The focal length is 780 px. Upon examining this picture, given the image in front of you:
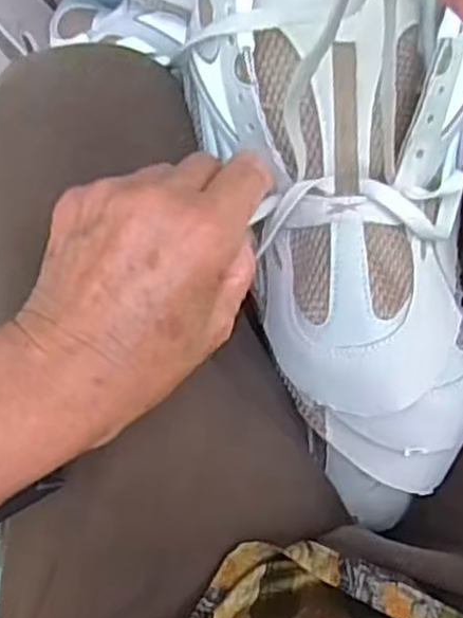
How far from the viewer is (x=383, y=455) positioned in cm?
37.1

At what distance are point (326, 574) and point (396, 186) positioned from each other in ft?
0.56

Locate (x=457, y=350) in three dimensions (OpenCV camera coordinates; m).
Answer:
(0.103, 0.019, 0.353)

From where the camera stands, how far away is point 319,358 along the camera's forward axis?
33.7cm

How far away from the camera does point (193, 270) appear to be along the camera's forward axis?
278 mm

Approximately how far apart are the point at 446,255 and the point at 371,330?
0.228ft

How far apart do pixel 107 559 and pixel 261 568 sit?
7.0 centimetres

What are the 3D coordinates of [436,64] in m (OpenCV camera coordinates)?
(0.088, -0.104, 0.343)

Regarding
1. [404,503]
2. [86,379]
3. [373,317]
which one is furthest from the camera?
[404,503]

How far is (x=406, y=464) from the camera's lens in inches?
14.55

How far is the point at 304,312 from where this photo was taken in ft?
1.13

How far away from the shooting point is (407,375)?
33.4cm

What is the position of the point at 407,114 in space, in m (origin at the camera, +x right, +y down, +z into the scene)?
(0.076, -0.083, 0.346)

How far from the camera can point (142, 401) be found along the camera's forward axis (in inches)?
11.42

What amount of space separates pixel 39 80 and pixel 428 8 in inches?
6.92

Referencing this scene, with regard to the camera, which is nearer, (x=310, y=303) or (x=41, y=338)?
(x=41, y=338)

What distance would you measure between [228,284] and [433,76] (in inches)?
5.21

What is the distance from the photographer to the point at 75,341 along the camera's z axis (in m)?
0.28

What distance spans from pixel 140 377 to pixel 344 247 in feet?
0.36

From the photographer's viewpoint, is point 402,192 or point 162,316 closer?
point 162,316

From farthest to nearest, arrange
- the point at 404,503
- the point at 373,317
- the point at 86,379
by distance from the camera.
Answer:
the point at 404,503, the point at 373,317, the point at 86,379

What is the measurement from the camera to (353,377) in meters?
0.33

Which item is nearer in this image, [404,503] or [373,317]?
[373,317]
